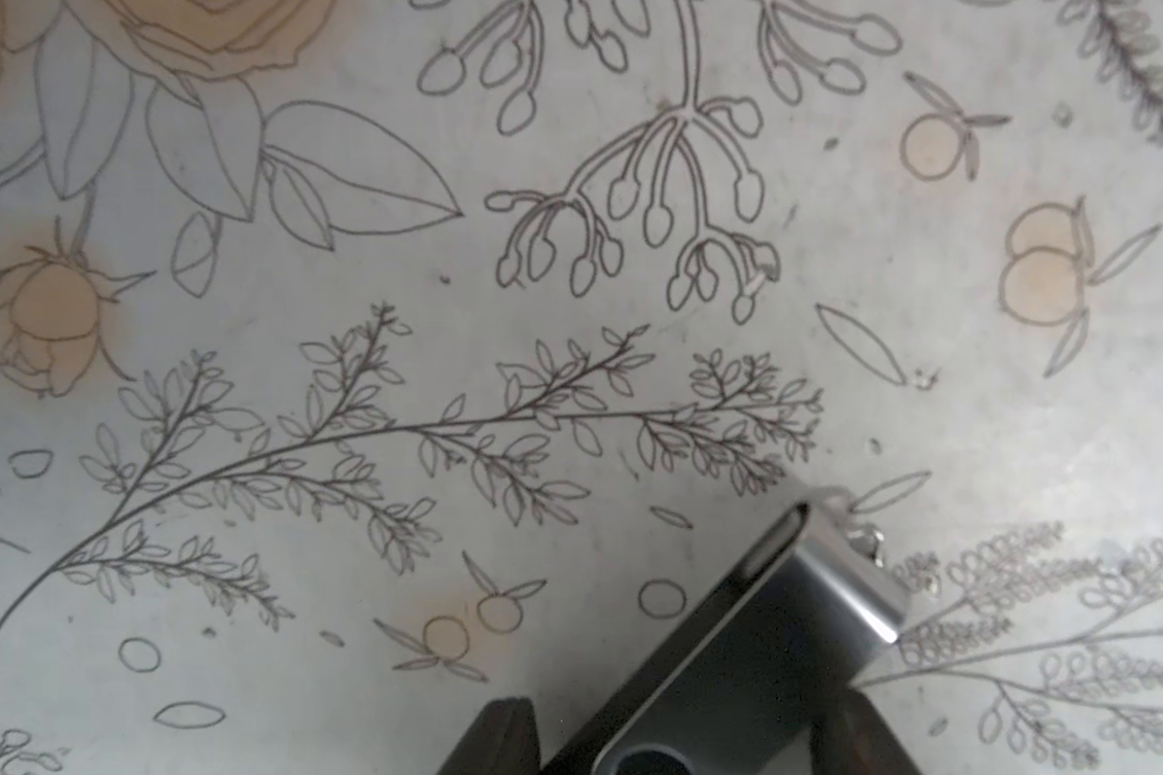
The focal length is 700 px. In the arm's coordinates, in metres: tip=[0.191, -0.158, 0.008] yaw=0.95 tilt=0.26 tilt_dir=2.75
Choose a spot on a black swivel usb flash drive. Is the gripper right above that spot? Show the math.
Black swivel usb flash drive: at (732, 670)
Where the gripper would land: (664, 723)
Offset right in the picture ≈ 0.009 m
Offset up in the picture ≈ 0.013 m
Picture right, in the arm's axes = (cos(yaw), sin(yaw)) = (cos(0.95), sin(0.95)) = (0.582, 0.813)
Picture up, in the arm's axes = (-sin(yaw), cos(yaw)) = (-0.813, 0.582)
Move = offset right × picture right + offset up × picture up = 0.009 × (0.582, 0.813) + 0.013 × (-0.813, 0.582) = (-0.005, 0.015) m
Target = tip + move = (0.191, -0.158) + (-0.005, 0.015) = (0.186, -0.143) m
Length of the move = √((-0.005)² + 0.015²) = 0.016 m
Lined up (within 0.02 m)? 0.016 < 0.02, so yes
